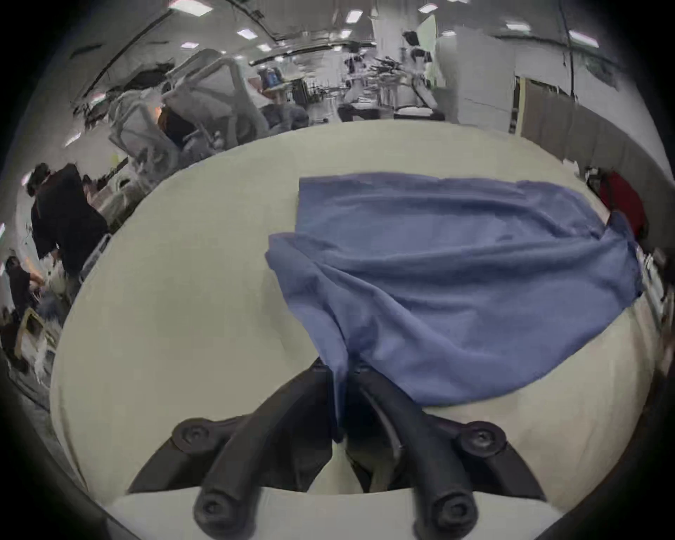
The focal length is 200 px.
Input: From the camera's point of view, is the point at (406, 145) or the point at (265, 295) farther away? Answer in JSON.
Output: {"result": "point at (406, 145)"}
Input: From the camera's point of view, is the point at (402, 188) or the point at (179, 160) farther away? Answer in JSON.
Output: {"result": "point at (179, 160)"}
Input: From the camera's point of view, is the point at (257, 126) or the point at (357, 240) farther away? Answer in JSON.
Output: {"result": "point at (257, 126)"}
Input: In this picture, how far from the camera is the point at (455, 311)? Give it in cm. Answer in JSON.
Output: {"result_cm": 13.4}
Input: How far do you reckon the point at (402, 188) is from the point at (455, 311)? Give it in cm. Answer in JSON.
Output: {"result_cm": 16.6}
